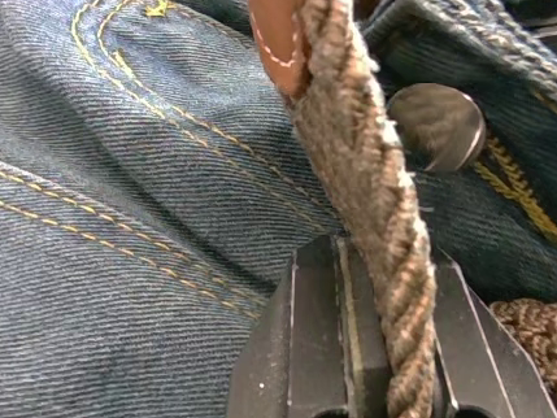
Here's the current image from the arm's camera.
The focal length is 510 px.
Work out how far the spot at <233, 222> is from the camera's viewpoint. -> Approximately 9.7 centimetres.
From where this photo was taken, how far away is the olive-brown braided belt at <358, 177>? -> Around 6.0 centimetres.
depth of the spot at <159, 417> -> The depth is 8.1 centimetres.
